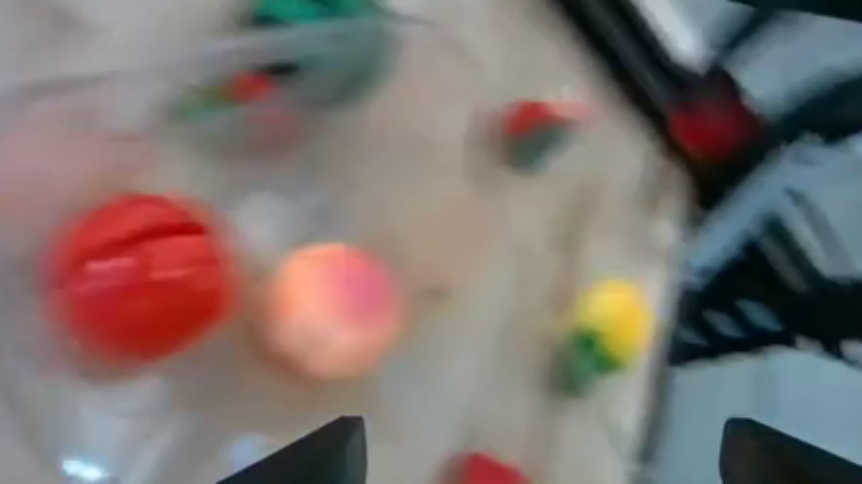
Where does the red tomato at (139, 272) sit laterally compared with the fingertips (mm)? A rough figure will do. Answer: left 113 mm
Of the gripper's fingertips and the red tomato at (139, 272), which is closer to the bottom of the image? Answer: the gripper's fingertips
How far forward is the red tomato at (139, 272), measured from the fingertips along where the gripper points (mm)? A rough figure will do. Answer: 82 mm
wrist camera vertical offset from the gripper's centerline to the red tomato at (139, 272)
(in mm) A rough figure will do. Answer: up 10 mm
